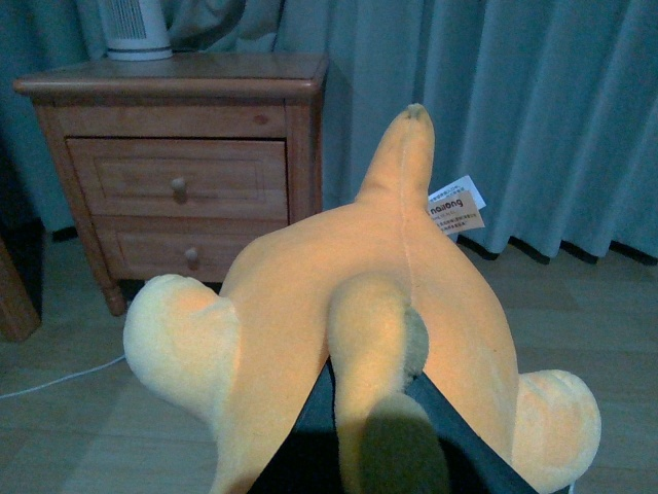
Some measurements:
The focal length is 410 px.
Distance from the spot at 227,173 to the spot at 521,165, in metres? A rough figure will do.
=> My estimate is 0.70m.
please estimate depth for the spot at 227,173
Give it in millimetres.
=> 731mm from the camera.
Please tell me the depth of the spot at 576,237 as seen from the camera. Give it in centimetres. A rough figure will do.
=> The depth is 115cm.
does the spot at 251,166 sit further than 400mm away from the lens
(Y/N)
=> Y
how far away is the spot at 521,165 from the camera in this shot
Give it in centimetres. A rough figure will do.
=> 99cm from the camera.
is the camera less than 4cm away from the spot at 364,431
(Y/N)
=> N
